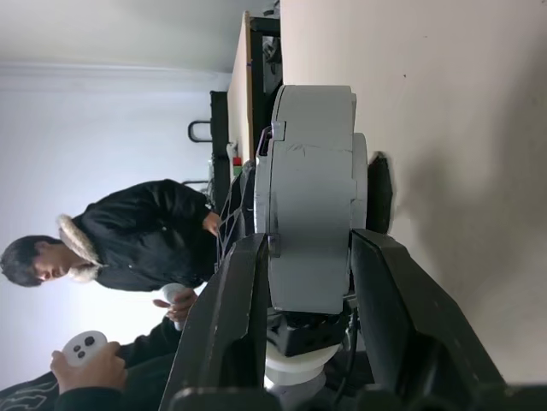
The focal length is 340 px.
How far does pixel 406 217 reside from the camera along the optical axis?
0.836ft

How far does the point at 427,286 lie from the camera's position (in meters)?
0.068

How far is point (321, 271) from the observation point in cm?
10.6

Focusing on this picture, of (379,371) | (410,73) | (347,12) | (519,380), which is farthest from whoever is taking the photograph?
(347,12)

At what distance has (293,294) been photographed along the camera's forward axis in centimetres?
11.1

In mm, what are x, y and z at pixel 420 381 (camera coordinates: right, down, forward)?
(28, 33, 62)

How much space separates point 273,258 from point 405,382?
0.052 m

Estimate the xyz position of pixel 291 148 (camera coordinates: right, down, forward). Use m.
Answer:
(0.007, -0.017, 0.103)

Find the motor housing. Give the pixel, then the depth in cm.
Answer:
(309, 197), 9.9 cm

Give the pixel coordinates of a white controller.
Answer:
(84, 347)

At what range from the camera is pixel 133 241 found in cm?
111.7

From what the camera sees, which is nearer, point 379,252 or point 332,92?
point 379,252

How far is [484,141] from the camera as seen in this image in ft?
0.585

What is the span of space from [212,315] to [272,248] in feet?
0.145

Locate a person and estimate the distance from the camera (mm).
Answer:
(138, 244), 1119 mm

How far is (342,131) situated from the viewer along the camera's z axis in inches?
4.13

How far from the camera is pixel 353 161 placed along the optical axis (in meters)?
0.103

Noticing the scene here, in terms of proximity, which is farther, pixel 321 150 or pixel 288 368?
pixel 288 368

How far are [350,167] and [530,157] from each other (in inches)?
4.42

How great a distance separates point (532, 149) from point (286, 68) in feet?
1.697
